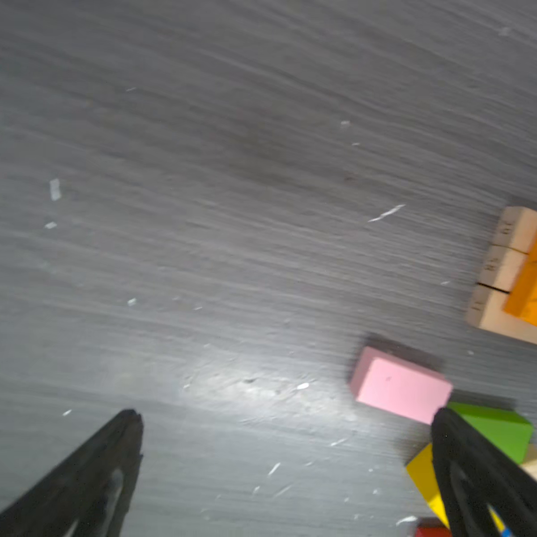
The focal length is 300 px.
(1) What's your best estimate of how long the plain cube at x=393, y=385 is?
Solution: 6.3 cm
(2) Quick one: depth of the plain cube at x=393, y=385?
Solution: 18.8 cm
